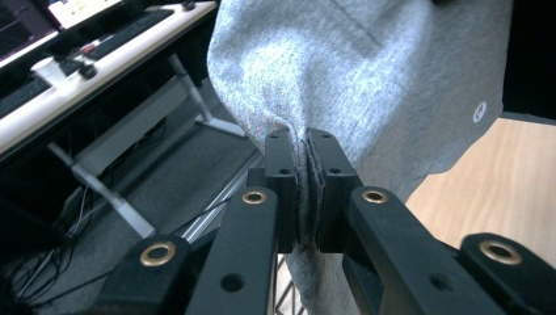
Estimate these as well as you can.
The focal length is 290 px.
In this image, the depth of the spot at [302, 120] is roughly 12 cm.
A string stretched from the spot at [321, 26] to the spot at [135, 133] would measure 166 cm.
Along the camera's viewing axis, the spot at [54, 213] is 167 cm out.
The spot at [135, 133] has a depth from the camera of 158 cm.
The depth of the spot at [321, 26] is 13 cm.
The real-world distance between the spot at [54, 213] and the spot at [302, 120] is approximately 207 cm.
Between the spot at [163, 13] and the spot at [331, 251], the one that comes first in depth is the spot at [331, 251].
